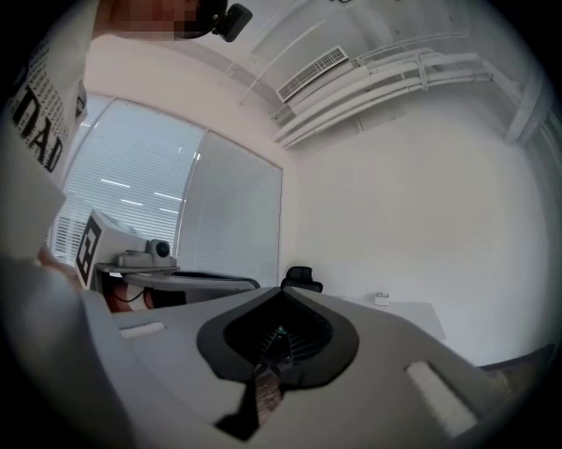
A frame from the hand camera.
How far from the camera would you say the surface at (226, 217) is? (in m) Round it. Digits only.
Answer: 1.35
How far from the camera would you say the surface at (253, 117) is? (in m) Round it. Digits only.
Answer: 1.73
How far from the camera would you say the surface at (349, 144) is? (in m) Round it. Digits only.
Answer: 1.58
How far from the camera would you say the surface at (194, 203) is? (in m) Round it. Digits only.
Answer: 1.15
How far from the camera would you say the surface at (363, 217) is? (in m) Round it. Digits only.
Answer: 1.36
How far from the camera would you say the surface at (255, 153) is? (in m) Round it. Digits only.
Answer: 1.69
